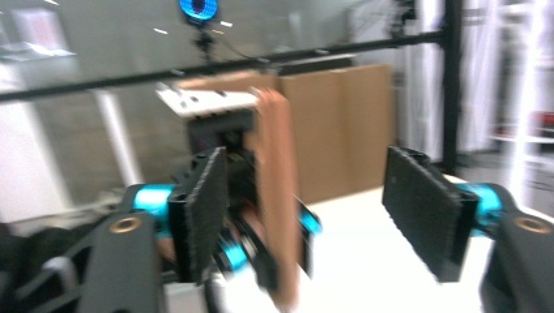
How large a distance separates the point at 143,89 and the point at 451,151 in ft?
7.871

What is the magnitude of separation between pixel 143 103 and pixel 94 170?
734mm

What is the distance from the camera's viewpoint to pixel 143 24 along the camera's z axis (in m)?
2.369

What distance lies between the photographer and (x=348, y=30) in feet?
8.864

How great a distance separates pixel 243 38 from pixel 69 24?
1.401m

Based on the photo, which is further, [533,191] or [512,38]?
[512,38]

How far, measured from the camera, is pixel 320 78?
5.877ft

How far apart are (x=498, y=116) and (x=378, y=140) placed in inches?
52.96

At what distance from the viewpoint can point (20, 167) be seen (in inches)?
95.33

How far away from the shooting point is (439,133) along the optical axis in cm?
135.3

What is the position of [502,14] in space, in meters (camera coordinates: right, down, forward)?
(1.622, -1.017, 2.034)

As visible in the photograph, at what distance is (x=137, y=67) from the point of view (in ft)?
7.972

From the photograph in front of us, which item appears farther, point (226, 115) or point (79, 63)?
point (79, 63)

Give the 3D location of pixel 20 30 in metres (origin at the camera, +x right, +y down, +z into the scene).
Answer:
(-1.981, -0.966, 2.178)

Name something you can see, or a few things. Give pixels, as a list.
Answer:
- handle (278, 196)

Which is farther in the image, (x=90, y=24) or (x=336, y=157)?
(x=90, y=24)

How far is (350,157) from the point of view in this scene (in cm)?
197.0

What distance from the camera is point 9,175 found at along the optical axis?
2.419 metres
